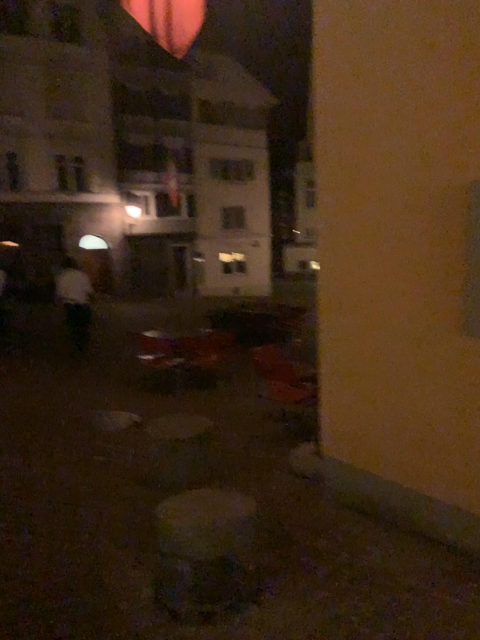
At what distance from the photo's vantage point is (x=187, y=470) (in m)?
3.88

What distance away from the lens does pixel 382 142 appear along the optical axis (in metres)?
2.72

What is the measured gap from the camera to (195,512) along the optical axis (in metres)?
2.44

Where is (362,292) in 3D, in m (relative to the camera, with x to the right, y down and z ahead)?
(0.68, -0.11, 2.96)

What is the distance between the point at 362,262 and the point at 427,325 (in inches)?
19.7

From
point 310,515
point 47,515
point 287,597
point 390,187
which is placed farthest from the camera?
point 47,515

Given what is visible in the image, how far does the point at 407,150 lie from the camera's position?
2.62m

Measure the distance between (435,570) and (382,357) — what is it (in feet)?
3.45

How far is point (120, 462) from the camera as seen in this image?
423 centimetres

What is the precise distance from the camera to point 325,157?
2984 millimetres

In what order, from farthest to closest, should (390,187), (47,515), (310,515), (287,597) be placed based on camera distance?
1. (47,515)
2. (310,515)
3. (390,187)
4. (287,597)

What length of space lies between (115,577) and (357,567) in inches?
47.3

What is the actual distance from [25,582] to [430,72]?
3.13 meters

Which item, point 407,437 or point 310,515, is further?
point 310,515

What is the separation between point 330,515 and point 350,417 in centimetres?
57

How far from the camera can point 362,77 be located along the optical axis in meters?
2.76

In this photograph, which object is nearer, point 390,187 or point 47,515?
point 390,187

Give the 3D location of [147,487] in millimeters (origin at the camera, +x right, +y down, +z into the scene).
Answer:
(-632, 1206, 3697)

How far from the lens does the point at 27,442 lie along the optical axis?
4.57 m

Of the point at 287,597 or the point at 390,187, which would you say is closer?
the point at 287,597

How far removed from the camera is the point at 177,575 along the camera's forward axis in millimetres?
2350

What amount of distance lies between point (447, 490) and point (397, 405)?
0.48m

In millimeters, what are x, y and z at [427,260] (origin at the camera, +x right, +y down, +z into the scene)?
(927, -260, 2631)
